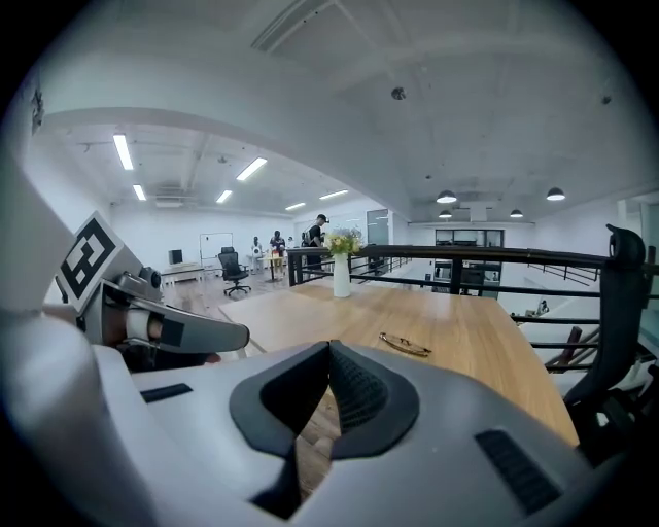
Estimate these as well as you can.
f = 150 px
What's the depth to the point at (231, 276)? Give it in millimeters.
Depth: 3204 millimeters.
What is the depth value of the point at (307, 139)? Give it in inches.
The depth is 65.3 inches.
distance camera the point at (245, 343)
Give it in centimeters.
I'd estimate 12.4 centimeters.
